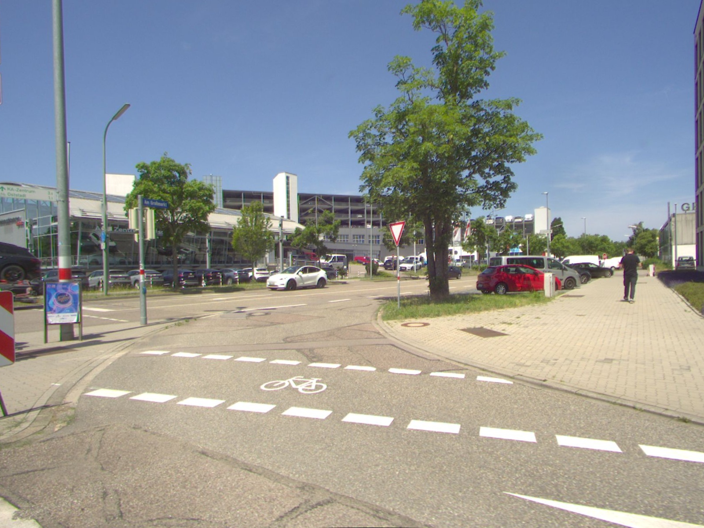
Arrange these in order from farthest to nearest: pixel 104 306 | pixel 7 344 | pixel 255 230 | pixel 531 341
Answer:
pixel 255 230 > pixel 104 306 > pixel 531 341 > pixel 7 344

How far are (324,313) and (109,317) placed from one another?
687 cm

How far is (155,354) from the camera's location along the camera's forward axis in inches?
314

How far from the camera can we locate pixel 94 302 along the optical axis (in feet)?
67.5

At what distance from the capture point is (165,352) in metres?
8.12

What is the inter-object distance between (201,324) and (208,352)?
4.36 meters

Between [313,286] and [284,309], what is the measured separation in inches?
650

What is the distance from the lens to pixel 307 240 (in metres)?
34.8

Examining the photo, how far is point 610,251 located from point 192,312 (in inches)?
2800

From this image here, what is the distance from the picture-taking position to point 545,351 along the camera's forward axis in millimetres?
7775

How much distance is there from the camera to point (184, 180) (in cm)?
2848

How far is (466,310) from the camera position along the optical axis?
529 inches

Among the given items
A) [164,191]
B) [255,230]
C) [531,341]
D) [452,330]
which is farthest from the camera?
[255,230]

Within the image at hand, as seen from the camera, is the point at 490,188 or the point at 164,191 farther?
the point at 164,191

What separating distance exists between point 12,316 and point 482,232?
6052 cm

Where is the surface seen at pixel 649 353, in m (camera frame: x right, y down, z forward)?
(5.07, 1.47, 7.15)

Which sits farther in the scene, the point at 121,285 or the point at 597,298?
the point at 121,285

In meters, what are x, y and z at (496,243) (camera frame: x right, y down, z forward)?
(23.20, -3.16, 68.20)

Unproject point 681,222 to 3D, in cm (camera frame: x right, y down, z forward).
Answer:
(4482, -537, 5712)

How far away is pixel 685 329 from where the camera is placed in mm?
9008

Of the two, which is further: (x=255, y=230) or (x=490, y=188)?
(x=255, y=230)

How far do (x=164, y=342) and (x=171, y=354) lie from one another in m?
1.55

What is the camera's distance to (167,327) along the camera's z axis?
11.7 meters
